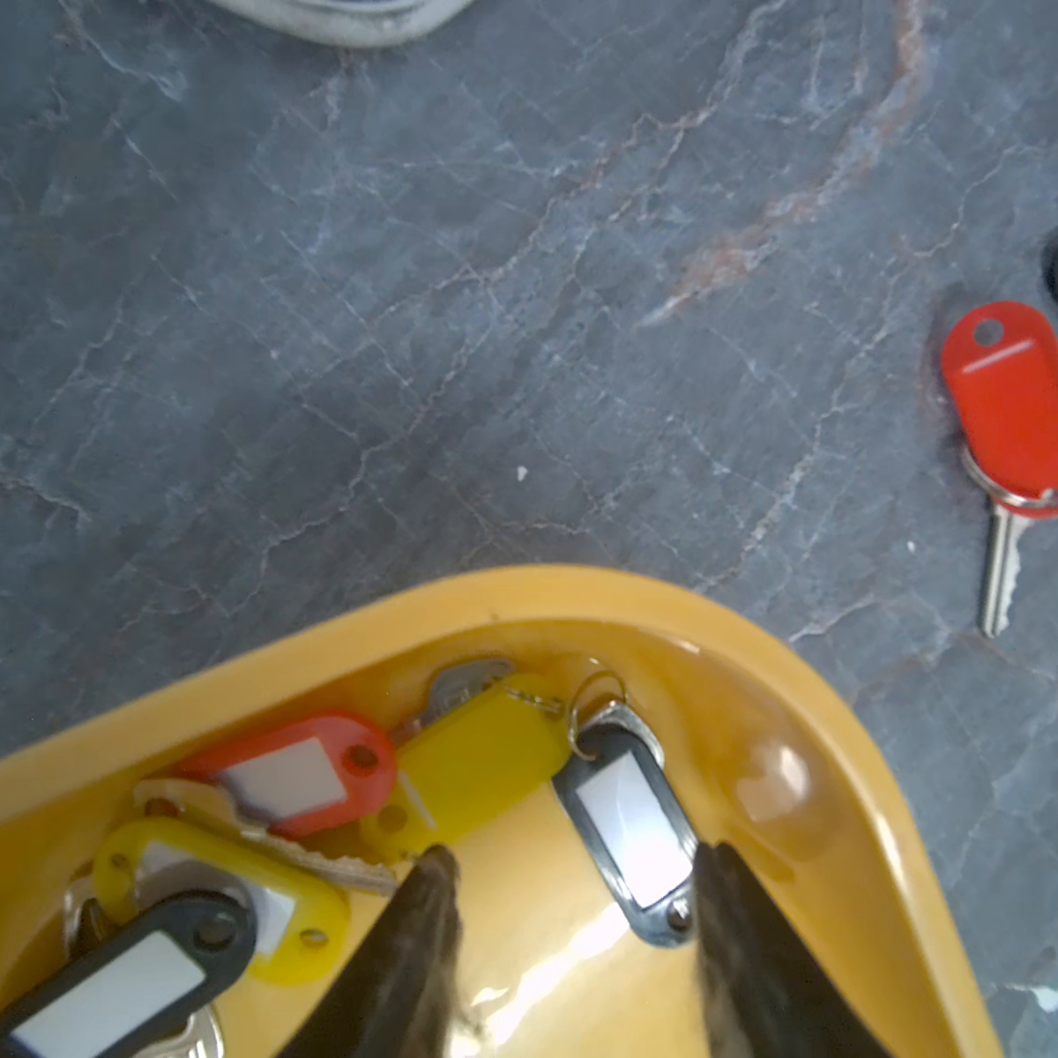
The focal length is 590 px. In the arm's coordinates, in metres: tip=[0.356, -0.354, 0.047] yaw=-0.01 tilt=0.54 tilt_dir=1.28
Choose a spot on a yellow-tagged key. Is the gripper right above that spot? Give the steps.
Yellow-tagged key: at (495, 747)
Where the gripper would land: (551, 789)
Offset right in the image ≈ -0.012 m
Offset up in the image ≈ 0.009 m
Image right, in the arm's axes = (cos(yaw), sin(yaw)) = (cos(-0.01), sin(-0.01)) = (1.000, -0.010)
Image up, in the arm's axes = (-sin(yaw), cos(yaw)) = (0.010, 1.000)
Move = offset right × image right + offset up × image up = -0.012 × (1.000, -0.010) + 0.009 × (0.010, 1.000) = (-0.012, 0.009) m
Goal = tip + move = (0.356, -0.354) + (-0.012, 0.009) = (0.344, -0.345) m
Length of the move = √((-0.012)² + 0.009²) = 0.015 m
Lined up (within 0.02 m)? 0.015 < 0.02, so yes
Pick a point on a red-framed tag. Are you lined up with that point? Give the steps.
Red-framed tag: at (1007, 380)
Where the gripper would land: (551, 789)
Offset right in the image ≈ 0.108 m
Offset up in the image ≈ 0.085 m
Image right, in the arm's axes = (cos(yaw), sin(yaw)) = (cos(-0.01), sin(-0.01)) = (1.000, -0.010)
Image up, in the arm's axes = (-sin(yaw), cos(yaw)) = (0.010, 1.000)
Move = offset right × image right + offset up × image up = 0.108 × (1.000, -0.010) + 0.085 × (0.010, 1.000) = (0.109, 0.084) m
Goal = tip + move = (0.356, -0.354) + (0.109, 0.084) = (0.465, -0.270) m
Length of the move = √(0.109² + 0.084²) = 0.138 m
Lined up (within 0.02 m)? 0.138 ≥ 0.02, so no
